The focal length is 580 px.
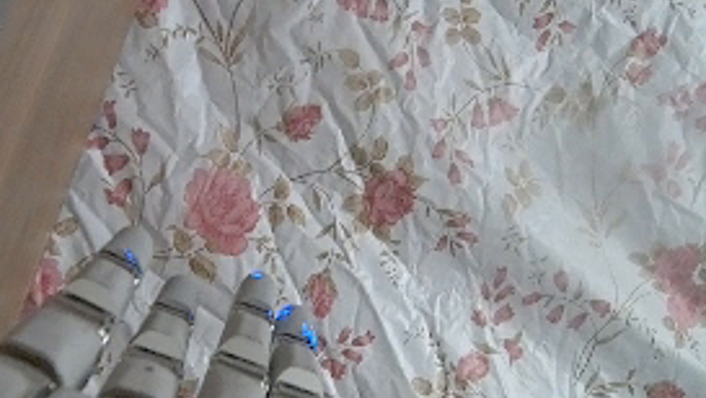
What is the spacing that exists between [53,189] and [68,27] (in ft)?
0.455

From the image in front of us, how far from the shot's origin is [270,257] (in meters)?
0.580

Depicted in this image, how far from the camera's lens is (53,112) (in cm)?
42.5

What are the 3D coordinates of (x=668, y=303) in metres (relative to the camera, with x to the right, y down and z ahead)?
(0.358, 0.117, 0.699)

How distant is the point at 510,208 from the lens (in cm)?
65.1

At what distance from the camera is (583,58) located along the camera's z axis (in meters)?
0.685

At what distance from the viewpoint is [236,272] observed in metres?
0.566

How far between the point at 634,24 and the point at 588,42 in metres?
0.053

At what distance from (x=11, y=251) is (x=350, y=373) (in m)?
0.334

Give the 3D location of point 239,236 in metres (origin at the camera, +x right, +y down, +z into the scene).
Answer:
(-0.117, 0.037, 0.574)

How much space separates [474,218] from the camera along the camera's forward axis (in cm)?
64.0

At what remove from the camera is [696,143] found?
0.706 meters

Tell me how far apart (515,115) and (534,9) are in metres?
0.103

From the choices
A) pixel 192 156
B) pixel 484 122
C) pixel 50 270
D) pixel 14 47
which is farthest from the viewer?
pixel 484 122

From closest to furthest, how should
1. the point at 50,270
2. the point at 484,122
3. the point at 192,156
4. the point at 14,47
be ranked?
the point at 14,47 → the point at 50,270 → the point at 192,156 → the point at 484,122

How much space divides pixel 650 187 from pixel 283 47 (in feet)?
1.415

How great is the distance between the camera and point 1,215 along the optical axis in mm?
382

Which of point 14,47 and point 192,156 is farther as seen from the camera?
point 192,156

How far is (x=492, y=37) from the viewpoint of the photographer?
26.18 inches

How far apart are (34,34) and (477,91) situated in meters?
0.443

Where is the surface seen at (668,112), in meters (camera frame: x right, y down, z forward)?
(0.341, -0.080, 0.701)

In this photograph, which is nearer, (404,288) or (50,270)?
(50,270)

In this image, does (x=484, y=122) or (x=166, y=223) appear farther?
(x=484, y=122)
